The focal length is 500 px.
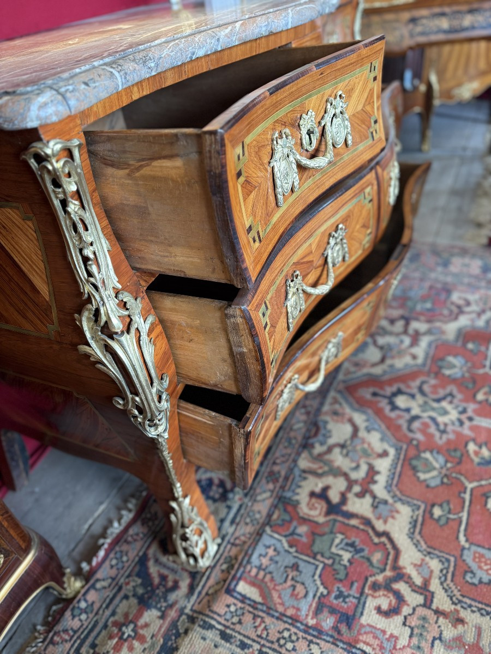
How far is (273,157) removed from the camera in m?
0.59

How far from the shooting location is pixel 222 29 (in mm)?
605

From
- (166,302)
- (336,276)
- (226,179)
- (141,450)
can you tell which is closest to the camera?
(226,179)

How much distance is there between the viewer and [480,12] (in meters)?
1.54

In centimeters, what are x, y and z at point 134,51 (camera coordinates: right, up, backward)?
(-11, 29, -51)

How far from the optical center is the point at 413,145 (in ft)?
8.49

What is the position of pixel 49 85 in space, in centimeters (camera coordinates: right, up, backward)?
(-17, 20, -42)

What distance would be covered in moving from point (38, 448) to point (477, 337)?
1176 millimetres

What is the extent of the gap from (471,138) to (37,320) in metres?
2.62

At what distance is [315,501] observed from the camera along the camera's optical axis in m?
1.00

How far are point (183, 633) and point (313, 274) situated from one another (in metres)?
0.63

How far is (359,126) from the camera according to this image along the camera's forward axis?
0.80 metres

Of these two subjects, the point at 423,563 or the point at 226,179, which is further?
the point at 423,563

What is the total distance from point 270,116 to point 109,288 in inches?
10.3

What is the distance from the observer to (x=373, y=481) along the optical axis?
1.03 meters

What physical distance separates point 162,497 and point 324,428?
46cm

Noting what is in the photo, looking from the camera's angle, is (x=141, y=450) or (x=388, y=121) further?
(x=388, y=121)

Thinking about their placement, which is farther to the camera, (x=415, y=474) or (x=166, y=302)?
(x=415, y=474)

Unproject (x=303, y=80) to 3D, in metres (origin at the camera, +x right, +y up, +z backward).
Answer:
(0.07, 0.30, -0.60)

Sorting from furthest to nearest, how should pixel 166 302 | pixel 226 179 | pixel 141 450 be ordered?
pixel 141 450, pixel 166 302, pixel 226 179

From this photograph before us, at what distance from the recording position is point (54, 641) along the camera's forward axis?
833mm

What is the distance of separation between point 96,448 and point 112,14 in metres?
0.98

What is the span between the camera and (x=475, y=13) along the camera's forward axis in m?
1.54
